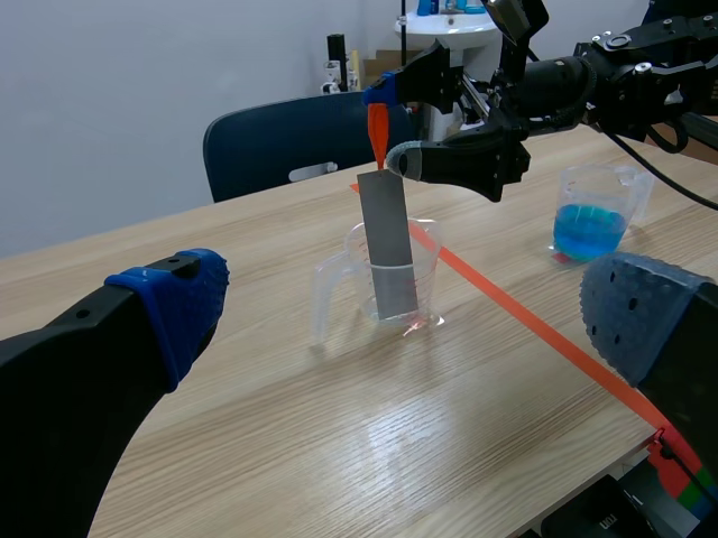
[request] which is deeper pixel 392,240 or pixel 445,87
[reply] Pixel 392,240.
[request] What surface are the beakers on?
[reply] A light wood-grain table
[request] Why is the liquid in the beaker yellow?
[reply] The liquid in the beaker is actually blue, not yellow.
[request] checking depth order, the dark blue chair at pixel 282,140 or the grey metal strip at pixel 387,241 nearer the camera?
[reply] The grey metal strip.
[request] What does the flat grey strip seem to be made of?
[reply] Metal
